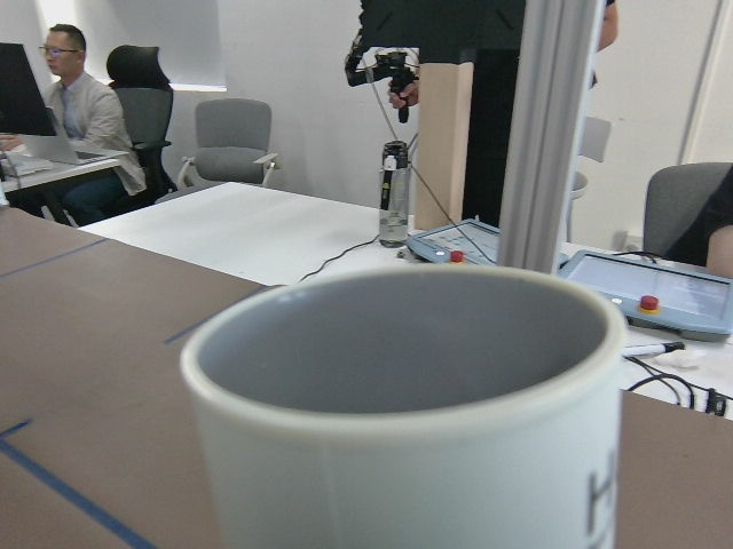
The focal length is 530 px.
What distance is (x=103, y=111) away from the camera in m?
2.610

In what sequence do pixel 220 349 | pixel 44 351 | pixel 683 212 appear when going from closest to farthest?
pixel 220 349 < pixel 44 351 < pixel 683 212

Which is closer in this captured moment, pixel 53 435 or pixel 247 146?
pixel 53 435

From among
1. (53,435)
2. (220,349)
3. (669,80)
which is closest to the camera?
(220,349)

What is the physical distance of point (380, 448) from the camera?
2.47 inches

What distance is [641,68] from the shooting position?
2077 mm

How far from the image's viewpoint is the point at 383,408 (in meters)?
0.128

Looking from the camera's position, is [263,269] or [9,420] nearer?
[9,420]

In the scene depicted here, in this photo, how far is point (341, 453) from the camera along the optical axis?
63 mm

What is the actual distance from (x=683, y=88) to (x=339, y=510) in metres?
2.433

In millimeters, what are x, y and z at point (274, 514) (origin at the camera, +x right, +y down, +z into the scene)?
(-12, 31, 69)

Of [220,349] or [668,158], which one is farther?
[668,158]

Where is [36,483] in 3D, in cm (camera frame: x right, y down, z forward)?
(-29.7, 18.9, 47.1)

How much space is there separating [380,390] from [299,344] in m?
0.025

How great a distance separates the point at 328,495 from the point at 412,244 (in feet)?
3.665

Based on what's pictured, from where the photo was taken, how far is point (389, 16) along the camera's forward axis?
119.1cm

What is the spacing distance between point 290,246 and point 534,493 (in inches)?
47.58

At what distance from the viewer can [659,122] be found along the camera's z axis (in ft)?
6.951

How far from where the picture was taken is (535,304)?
11.6 centimetres

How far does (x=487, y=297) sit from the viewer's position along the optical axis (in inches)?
4.91

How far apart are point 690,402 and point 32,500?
761 millimetres

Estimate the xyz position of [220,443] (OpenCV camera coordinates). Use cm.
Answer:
(-2.0, 2.4, 7.3)

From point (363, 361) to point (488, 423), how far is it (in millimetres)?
62
